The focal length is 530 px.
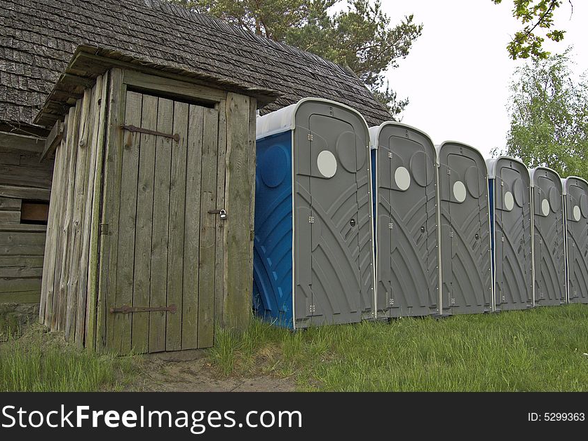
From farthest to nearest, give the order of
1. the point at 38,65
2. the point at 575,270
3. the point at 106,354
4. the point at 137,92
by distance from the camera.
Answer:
the point at 575,270 → the point at 38,65 → the point at 137,92 → the point at 106,354

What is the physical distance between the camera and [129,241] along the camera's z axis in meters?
4.30

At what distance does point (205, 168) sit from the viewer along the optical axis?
15.8 ft

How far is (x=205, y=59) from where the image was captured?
8558mm

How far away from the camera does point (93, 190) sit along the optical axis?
4.31 meters

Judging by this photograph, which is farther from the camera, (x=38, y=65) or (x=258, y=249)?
(x=38, y=65)

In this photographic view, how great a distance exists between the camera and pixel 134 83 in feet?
14.7

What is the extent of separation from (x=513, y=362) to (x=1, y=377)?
3.72 meters

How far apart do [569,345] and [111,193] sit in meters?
4.40

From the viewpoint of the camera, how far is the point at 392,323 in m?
5.77

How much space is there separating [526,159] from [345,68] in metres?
12.3

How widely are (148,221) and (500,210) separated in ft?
17.0

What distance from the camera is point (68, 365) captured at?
3.70 m

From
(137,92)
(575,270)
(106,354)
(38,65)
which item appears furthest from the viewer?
(575,270)

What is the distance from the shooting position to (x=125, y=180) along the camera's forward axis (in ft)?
14.2

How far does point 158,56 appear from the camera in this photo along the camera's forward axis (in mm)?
7863

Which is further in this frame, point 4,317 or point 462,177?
point 462,177

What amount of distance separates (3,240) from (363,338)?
3995mm

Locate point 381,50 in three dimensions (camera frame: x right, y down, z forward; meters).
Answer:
(3.57, -6.91, 21.74)

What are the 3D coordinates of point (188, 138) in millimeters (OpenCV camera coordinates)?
(-932, -727, 4732)

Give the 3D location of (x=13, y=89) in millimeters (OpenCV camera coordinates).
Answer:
(-3128, -1462, 5959)

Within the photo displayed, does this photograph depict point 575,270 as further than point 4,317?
Yes
